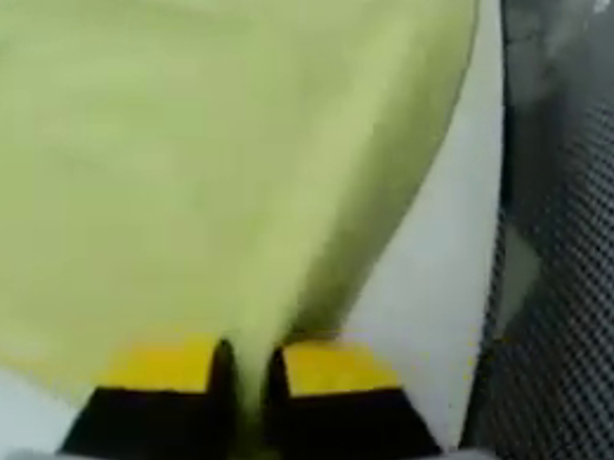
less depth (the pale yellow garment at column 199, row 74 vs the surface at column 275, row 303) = the surface at column 275, row 303
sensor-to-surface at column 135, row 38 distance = 17.4 cm
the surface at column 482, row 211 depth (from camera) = 15.4 cm
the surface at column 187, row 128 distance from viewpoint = 15.9 cm
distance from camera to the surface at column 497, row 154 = 16.2 cm
